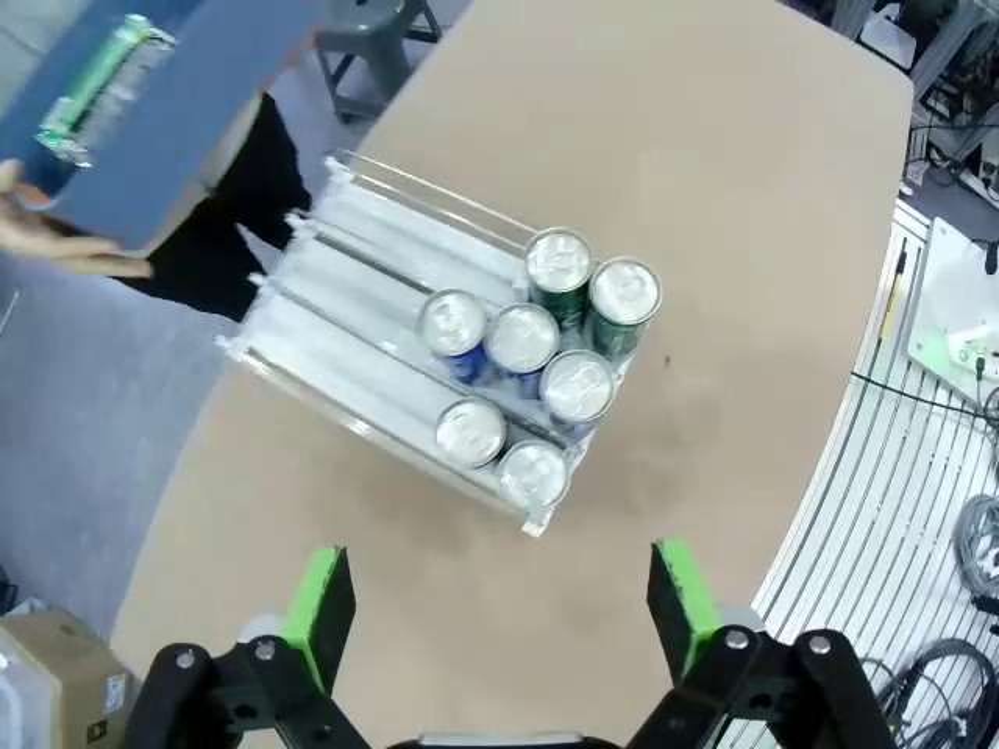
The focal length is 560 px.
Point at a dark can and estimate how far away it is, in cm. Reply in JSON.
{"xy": [453, 315], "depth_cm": 40.7}
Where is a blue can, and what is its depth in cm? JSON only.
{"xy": [522, 339], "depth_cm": 39.7}
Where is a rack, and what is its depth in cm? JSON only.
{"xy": [386, 241], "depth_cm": 56.7}
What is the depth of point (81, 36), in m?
0.314
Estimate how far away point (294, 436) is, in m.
0.546
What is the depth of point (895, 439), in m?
0.613
